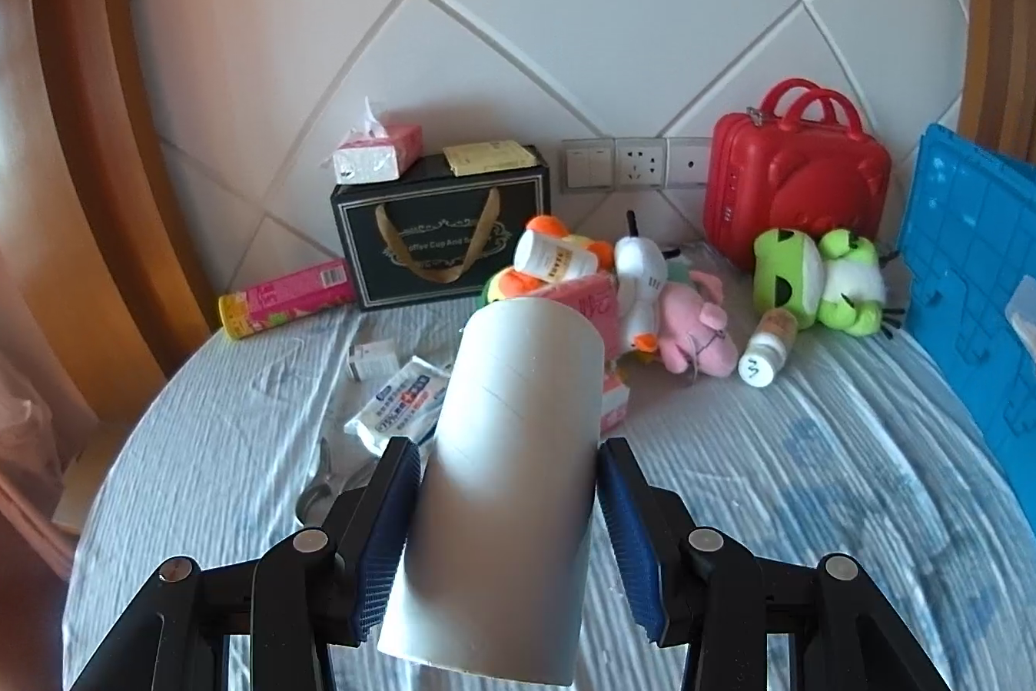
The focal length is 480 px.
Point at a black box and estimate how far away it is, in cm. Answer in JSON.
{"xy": [431, 210], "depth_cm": 57.9}
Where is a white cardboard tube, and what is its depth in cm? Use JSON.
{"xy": [486, 596], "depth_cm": 8.3}
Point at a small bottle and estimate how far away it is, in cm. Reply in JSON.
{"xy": [768, 350], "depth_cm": 47.3}
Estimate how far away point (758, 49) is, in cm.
58.0
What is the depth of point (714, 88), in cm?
62.2
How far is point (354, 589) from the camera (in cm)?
6.8
